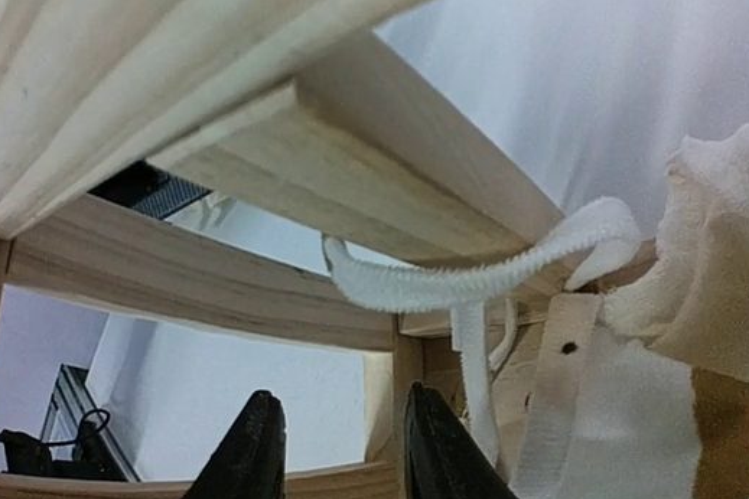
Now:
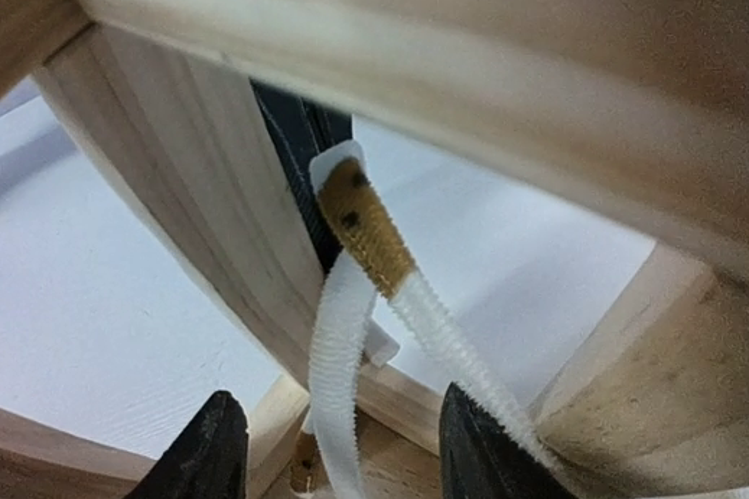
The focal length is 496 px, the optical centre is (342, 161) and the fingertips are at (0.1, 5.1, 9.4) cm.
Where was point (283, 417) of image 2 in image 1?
[384, 387]
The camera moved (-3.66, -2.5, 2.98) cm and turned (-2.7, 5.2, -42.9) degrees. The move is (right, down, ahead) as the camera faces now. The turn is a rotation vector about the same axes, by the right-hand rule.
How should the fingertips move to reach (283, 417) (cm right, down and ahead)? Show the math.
Same point in image 1: (384, 387)
Lens distortion: too large to triangulate
Estimated depth ~ 15.6 cm
Right of the camera ~ -2.1 cm
Down from the camera ~ 8.9 cm
Offset = (right, down, depth) - fingertips = (-2.1, 8.9, 15.6) - (0.1, 5.1, 9.4) = (-2.2, 3.8, 6.2) cm
If I closed now, would that point be between the fingertips? no
